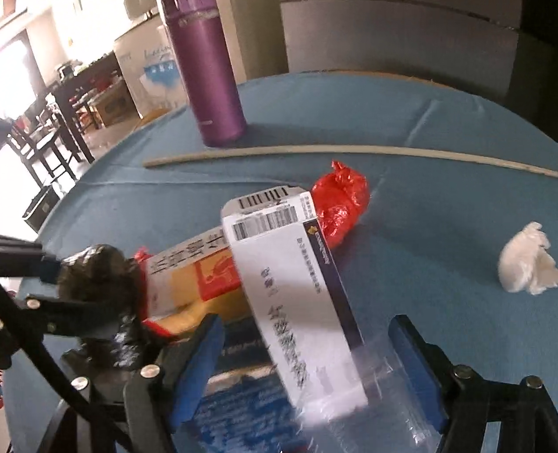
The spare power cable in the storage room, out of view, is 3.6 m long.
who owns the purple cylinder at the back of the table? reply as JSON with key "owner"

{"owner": "can't tell from the photo"}

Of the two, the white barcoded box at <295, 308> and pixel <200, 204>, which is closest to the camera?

The closer one is the white barcoded box at <295, 308>.

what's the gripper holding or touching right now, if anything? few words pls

a white box with a barcode

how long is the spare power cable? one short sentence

The spare power cable is 3.6 m long.

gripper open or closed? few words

partly open, around a box

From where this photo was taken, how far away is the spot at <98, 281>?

Estimated at 127 mm.

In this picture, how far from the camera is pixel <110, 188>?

I'd say 311 mm.

